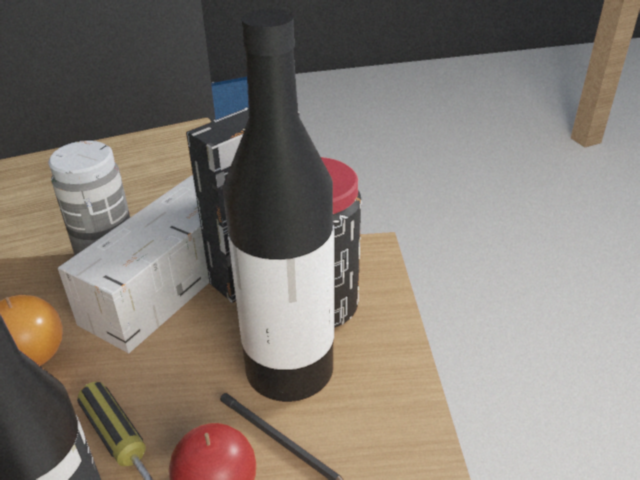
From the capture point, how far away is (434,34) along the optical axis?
3.027 metres

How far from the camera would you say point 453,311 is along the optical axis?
5.755 feet

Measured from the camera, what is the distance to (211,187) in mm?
554

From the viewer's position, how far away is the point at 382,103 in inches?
107.98

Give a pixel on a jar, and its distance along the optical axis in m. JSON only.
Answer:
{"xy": [88, 192], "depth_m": 0.589}

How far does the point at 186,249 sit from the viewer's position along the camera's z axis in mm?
601

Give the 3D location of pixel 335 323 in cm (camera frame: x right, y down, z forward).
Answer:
(1.4, 7.5, 58.9)

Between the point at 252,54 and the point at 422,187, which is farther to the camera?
the point at 422,187

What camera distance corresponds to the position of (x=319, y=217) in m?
0.436

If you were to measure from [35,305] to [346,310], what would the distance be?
0.265m

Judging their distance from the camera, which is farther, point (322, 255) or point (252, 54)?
point (322, 255)

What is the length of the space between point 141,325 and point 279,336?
0.520ft

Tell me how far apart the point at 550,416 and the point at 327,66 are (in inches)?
78.66

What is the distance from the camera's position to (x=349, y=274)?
56.5 centimetres

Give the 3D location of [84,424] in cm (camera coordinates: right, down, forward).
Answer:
(-18.7, 14.7, 51.9)

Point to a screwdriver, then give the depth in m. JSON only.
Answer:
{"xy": [113, 426], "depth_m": 0.489}

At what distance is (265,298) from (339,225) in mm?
95

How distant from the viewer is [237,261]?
0.462m

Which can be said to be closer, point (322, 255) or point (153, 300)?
point (322, 255)
